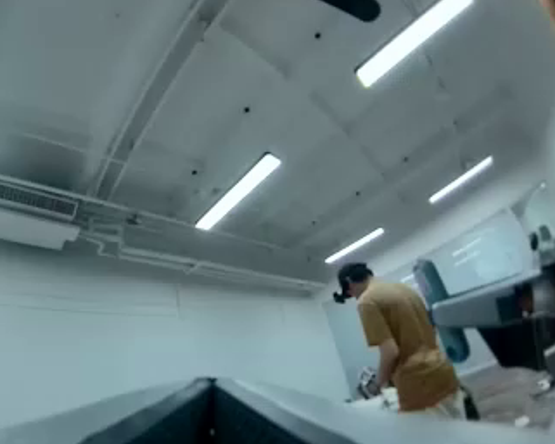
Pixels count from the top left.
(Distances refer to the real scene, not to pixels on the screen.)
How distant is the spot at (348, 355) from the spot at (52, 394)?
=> 522 cm
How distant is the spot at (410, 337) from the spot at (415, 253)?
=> 436 cm
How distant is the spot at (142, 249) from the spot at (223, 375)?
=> 201 cm
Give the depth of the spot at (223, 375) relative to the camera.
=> 306 cm
